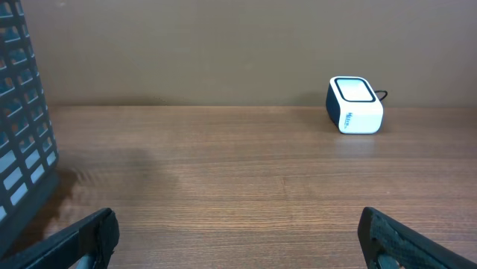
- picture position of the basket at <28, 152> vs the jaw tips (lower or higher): higher
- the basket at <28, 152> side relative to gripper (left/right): left
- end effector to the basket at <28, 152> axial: 177 millimeters
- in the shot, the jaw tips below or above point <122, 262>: above
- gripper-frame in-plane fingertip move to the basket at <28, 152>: left by 252 millimeters; down by 73 millimeters
